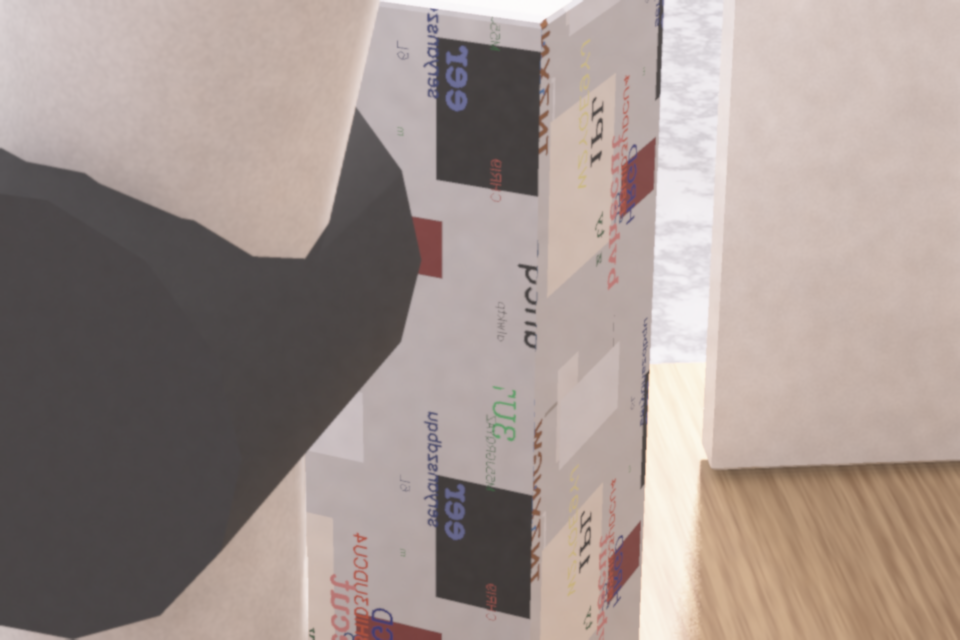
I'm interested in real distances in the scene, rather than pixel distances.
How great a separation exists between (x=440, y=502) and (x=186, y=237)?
17.6 cm

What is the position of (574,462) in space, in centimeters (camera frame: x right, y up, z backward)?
(1.8, -2.8, -47.3)

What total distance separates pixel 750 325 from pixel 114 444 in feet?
1.07

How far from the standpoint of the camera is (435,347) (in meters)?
0.45

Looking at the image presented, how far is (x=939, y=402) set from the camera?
619mm

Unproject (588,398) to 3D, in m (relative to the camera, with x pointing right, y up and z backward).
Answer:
(0.021, -0.015, -0.474)

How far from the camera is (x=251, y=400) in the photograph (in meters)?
0.30

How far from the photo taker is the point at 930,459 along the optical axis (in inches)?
24.62

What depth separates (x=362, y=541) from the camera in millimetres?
475

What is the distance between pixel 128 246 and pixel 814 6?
317mm

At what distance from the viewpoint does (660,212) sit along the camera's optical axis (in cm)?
275.7

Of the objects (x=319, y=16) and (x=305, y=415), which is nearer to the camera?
(x=319, y=16)

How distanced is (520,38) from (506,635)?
0.12m

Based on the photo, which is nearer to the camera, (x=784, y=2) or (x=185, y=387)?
(x=185, y=387)

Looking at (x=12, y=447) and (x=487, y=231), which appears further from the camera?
(x=487, y=231)

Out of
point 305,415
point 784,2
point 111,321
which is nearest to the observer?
point 111,321

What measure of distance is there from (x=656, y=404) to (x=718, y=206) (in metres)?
0.08

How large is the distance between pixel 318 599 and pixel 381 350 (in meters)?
0.15

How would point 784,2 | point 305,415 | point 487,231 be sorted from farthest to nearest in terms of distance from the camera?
point 784,2, point 487,231, point 305,415

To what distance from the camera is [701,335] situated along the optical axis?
2446 millimetres

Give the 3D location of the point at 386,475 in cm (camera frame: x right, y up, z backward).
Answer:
(-1.8, -3.0, -46.7)

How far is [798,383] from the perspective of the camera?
61.3cm

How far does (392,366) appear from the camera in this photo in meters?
0.46
